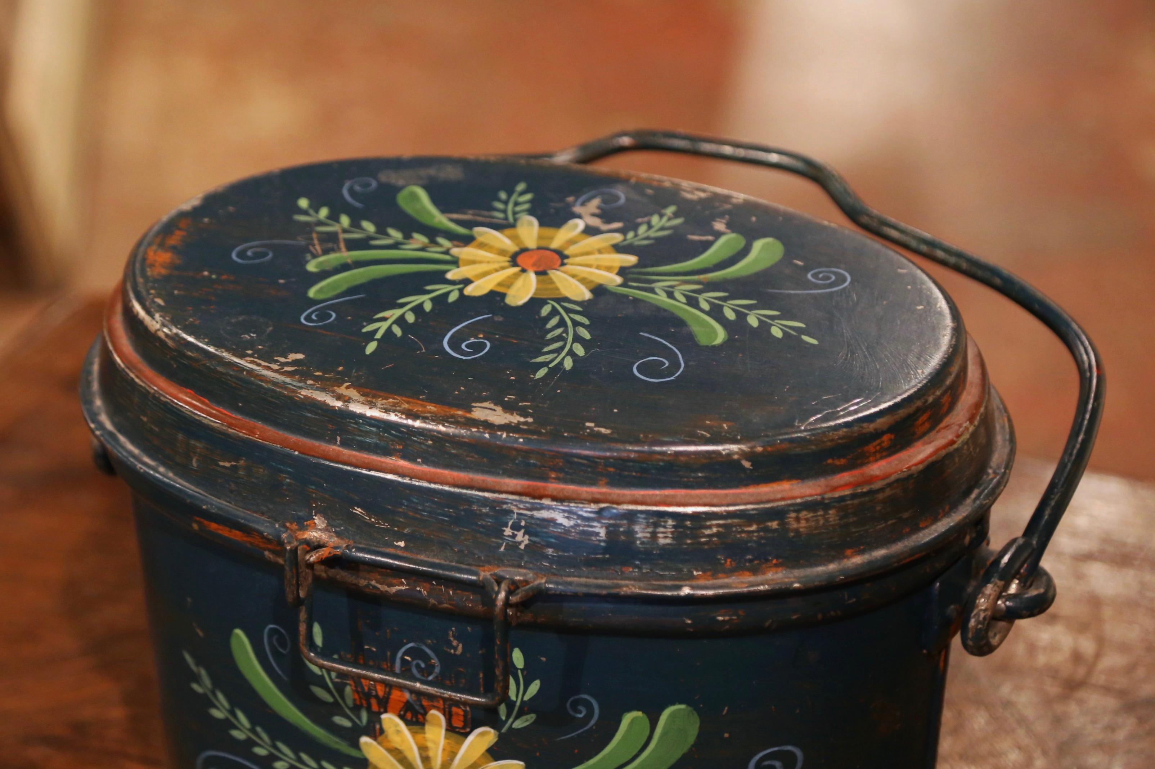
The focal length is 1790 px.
**Question:** What is the distance between the dark metal wire located at (x=930, y=251) and the metal latch located at (x=400, y=680), measured point to point (cm)?
**Answer:** 21.3 cm

**Question:** the camera and the round lid located at (x=549, y=380) less than 30 cm apart?
**Answer:** no

**Question:** What's the camera depth reading for the dark metal wire located at (x=930, y=251) (cm)?
**Answer:** 56.0 cm

**Question:** Give me the range from the camera to the spot at pixel (x=841, y=444). I need it in cm.
**Answer:** 47.0 cm

**Question:** The spot at pixel (x=155, y=293) is how far from the round lid located at (x=549, y=380) (cm)?
**Answer:** 12.5 cm

**Question:** In this image, is the metal latch located at (x=400, y=680) over 100 cm away from the camera?
**Answer:** no

**Question:** How far away does the spot at pixel (x=526, y=333) sit from the point where this was shot (cm)?
**Answer:** 51.0 cm

